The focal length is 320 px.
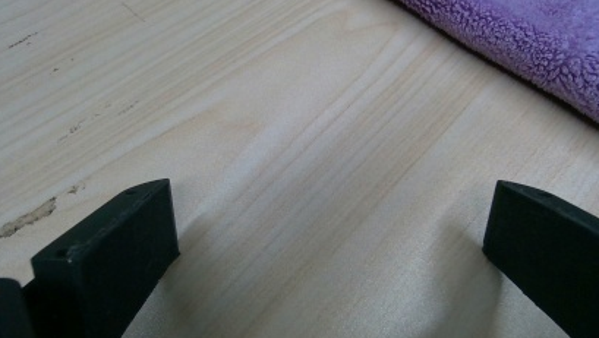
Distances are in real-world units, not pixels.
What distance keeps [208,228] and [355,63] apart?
0.087 m

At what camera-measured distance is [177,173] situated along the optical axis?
0.108 meters

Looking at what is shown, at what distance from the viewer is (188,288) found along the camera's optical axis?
0.091 meters

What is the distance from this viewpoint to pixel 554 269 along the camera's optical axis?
0.210 ft

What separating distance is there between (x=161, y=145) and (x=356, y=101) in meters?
0.074

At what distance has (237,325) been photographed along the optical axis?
0.286ft

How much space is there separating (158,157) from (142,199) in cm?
4.3

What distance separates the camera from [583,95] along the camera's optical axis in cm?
11.1

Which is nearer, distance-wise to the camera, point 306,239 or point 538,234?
point 538,234

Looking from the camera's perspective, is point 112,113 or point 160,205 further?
point 112,113

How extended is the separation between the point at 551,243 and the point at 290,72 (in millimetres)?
101

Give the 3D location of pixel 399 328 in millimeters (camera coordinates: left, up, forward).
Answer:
(-27, -44, 87)

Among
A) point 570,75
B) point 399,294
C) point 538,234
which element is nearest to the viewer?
point 538,234

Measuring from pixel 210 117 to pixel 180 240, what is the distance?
1.83 inches

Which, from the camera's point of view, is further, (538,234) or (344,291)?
(344,291)

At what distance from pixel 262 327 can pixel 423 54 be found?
121 mm

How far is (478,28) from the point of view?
12.6 cm

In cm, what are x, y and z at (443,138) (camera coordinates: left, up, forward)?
(-5.2, 1.1, 11.5)

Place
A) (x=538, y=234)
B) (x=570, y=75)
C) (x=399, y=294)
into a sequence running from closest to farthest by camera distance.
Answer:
(x=538, y=234), (x=399, y=294), (x=570, y=75)

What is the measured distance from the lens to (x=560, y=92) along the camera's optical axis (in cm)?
11.7

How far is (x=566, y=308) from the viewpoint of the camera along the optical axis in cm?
6.2

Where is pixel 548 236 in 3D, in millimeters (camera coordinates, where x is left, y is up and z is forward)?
(-52, -14, 65)

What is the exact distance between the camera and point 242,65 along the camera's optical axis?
0.430 ft
